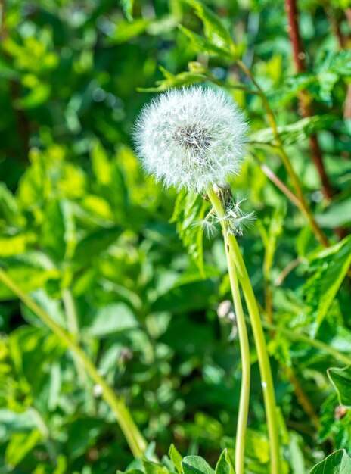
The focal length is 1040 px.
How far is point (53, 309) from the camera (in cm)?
67.8
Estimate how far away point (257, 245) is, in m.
0.660
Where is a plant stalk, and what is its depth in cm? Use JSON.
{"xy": [243, 344], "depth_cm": 40.4}
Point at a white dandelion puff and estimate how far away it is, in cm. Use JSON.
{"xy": [191, 138], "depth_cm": 40.5}
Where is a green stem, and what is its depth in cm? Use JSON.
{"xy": [287, 160], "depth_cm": 51.9}
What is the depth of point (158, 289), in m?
0.684
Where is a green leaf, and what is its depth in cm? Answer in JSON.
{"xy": [191, 224], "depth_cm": 45.1}
